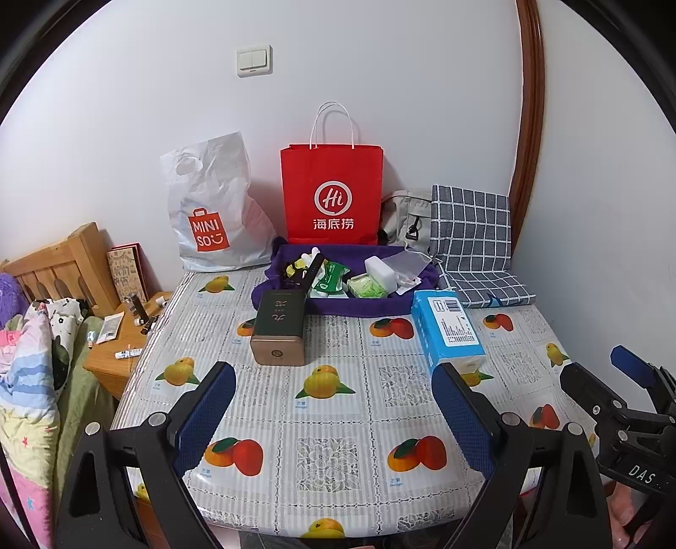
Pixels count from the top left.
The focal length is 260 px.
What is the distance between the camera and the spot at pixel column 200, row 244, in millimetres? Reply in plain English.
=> In this image, the depth of the spot at pixel column 200, row 244 is roughly 528 mm.
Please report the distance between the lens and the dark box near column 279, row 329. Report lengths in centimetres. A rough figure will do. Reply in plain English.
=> Looking through the camera, the dark box near column 279, row 329 is about 38 cm away.
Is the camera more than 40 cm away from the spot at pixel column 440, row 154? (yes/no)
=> Yes
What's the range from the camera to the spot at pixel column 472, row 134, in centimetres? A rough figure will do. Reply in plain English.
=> The distance between the lens and the spot at pixel column 472, row 134 is 57 cm.
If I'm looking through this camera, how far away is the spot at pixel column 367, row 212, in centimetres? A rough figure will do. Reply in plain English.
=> Relative to the camera, the spot at pixel column 367, row 212 sits at a depth of 59 cm.
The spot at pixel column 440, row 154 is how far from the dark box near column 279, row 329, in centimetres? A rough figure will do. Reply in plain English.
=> The straight-line distance between the dark box near column 279, row 329 and the spot at pixel column 440, row 154 is 63 cm.
